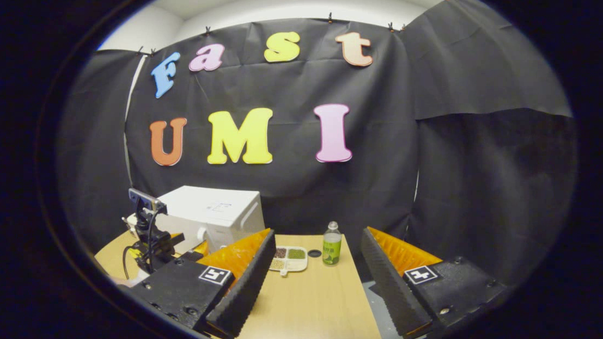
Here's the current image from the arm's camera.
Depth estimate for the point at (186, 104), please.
About 785 millimetres
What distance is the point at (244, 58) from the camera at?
About 754 millimetres
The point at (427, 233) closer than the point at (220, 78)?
Yes
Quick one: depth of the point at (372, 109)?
About 742 millimetres
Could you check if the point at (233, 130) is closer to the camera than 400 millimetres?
No
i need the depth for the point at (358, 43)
About 672 millimetres
